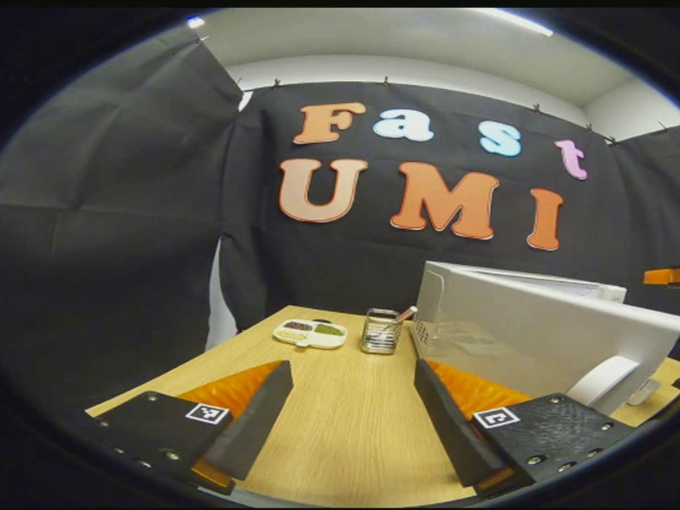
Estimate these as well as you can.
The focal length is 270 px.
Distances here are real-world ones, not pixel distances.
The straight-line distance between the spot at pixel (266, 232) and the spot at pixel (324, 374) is 74.2 cm.
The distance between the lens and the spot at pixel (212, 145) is 98.4 cm.
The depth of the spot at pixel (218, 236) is 108.9 cm.
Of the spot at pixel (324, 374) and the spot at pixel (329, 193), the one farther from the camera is the spot at pixel (329, 193).
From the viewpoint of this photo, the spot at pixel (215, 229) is 106.2 cm away.
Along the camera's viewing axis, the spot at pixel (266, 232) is 101.5 cm out.
